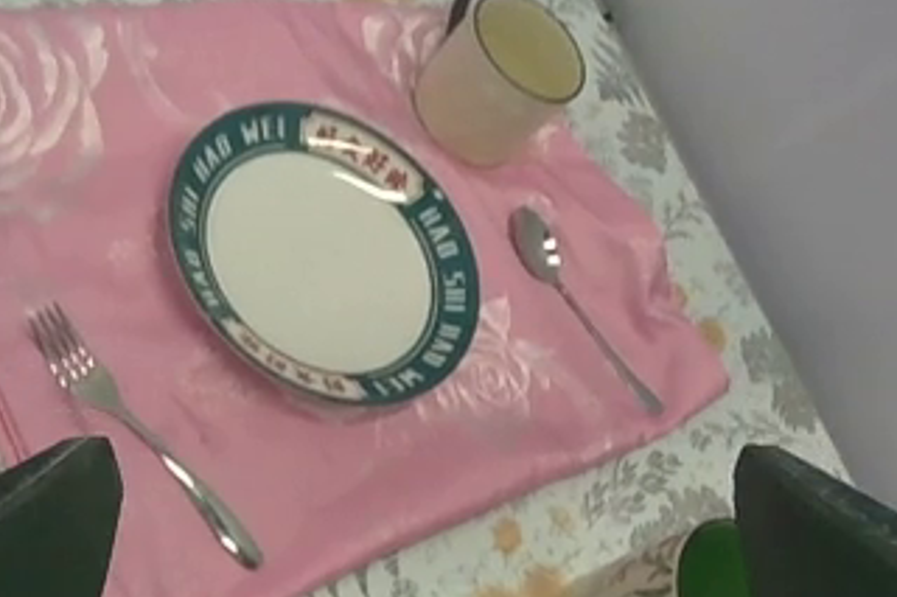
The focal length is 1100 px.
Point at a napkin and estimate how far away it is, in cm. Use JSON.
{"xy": [26, 127], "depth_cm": 57.9}
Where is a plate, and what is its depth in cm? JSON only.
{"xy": [320, 250], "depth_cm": 65.2}
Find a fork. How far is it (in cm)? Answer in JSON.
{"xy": [71, 362], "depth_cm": 54.0}
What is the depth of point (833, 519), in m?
0.113
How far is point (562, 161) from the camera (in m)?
0.802
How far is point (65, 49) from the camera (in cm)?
60.6
